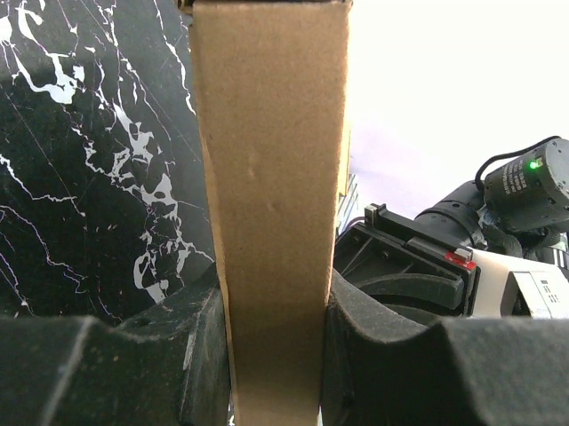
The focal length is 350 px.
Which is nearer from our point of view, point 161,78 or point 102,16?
point 102,16

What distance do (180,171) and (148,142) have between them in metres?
0.034

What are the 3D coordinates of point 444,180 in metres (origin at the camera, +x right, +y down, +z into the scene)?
(0.333, -0.070, 0.695)

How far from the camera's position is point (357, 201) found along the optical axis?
0.813 m

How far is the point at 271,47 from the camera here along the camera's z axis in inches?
2.59

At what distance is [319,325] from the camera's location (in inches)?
3.96

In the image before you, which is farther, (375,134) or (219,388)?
(375,134)

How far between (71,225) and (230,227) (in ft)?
0.399

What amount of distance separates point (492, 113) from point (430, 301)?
1.670ft

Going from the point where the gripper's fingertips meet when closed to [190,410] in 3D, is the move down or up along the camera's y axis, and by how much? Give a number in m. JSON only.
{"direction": "down", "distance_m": 0.022}

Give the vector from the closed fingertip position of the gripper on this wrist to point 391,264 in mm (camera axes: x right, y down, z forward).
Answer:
(87, 18, 111)

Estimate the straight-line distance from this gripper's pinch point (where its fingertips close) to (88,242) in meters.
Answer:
0.100

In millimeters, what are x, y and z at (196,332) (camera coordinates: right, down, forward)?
(-17, 25, 75)

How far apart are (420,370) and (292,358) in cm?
7.3

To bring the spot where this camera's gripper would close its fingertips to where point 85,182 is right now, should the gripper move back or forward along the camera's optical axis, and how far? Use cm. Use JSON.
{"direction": "forward", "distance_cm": 2.6}

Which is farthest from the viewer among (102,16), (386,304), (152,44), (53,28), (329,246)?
(386,304)

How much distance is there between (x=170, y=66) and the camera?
229 mm

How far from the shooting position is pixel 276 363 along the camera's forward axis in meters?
0.110

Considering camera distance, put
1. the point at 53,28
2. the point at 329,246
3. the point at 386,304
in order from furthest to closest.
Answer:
the point at 386,304 > the point at 53,28 > the point at 329,246

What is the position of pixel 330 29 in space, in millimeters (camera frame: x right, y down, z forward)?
(10, -34, 64)

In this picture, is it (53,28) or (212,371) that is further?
(53,28)

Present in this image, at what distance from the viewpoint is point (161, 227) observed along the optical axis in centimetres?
22.7

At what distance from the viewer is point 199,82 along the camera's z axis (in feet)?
0.231

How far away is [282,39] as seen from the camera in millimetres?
65

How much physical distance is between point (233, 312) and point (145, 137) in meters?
0.151

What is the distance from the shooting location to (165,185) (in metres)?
0.230

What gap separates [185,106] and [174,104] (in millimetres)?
11
